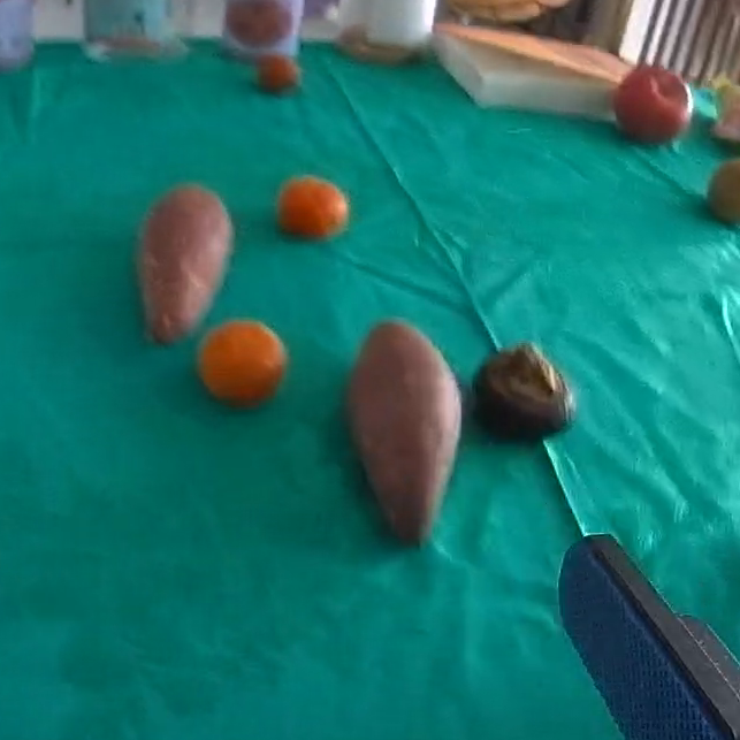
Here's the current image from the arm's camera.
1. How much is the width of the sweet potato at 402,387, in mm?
Best guess: 36mm.
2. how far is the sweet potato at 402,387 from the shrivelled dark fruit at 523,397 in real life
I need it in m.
Roughly 0.053m.
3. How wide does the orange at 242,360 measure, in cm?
Close to 3.2cm.
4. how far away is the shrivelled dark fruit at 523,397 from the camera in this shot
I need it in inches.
9.8in from the camera.
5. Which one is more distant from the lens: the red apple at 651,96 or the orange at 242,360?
The red apple is more distant.
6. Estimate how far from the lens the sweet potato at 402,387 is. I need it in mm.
Looks like 232mm.
